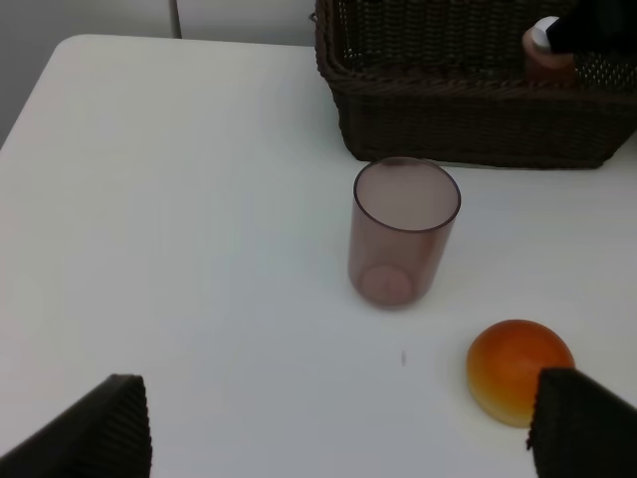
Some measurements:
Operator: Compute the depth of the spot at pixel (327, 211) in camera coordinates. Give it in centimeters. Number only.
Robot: 52
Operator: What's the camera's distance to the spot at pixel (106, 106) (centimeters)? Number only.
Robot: 60
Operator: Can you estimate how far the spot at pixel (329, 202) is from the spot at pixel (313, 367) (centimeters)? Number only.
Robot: 16
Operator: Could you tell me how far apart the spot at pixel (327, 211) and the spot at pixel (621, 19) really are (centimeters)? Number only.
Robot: 26
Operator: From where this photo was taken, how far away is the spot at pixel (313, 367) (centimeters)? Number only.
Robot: 42
